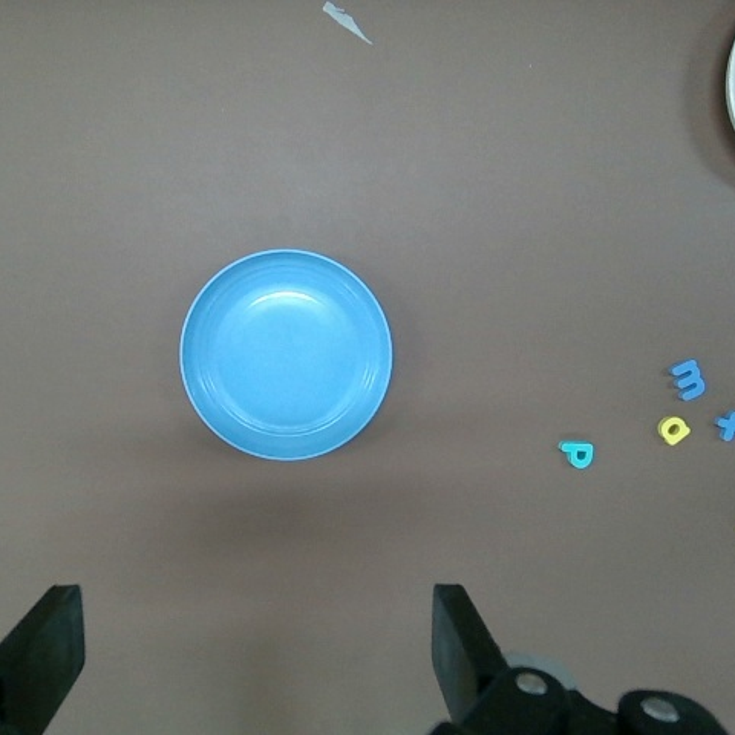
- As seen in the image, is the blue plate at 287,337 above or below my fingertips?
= above
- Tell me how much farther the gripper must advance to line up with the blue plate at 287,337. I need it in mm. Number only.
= 409
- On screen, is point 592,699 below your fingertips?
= yes
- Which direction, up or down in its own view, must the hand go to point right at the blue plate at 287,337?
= up
